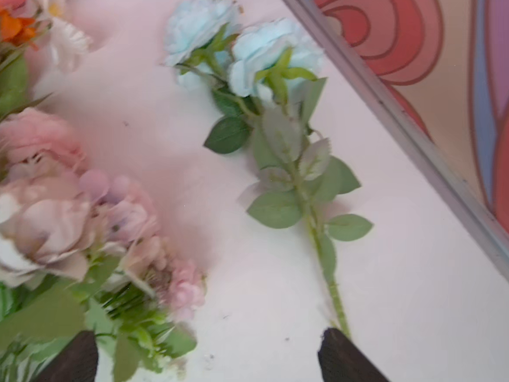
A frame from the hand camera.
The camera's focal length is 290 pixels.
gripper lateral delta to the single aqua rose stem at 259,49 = 4 centimeters to the right
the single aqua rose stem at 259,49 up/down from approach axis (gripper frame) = 7 centimeters up
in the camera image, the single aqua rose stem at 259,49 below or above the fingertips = above
